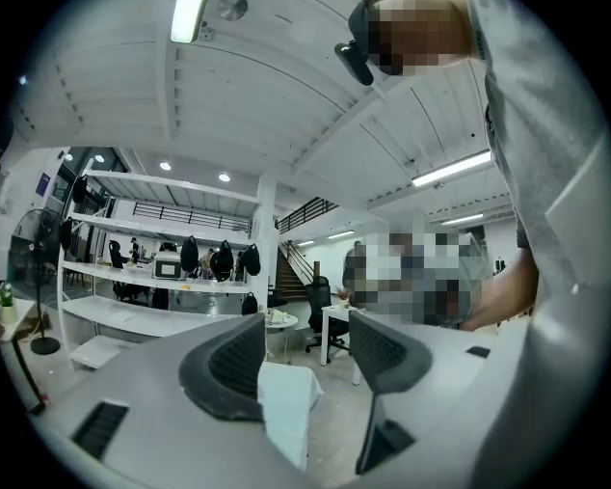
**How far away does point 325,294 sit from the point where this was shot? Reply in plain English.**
The range from the camera to point 325,294 is 226 cm.

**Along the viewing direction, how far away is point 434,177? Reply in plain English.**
The camera sees point 434,177 at a depth of 147 cm.

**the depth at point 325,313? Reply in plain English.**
The depth of point 325,313 is 161 cm.

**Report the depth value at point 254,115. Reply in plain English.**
The scene depth at point 254,115 is 128 cm.

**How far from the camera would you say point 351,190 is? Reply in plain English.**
The distance from the camera to point 351,190 is 280 cm.

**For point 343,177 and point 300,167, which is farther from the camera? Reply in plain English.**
Comparing point 300,167 and point 343,177, the more distant object is point 343,177.

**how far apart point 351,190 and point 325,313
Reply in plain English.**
The 3D distance between point 351,190 and point 325,313 comes to 237 cm.

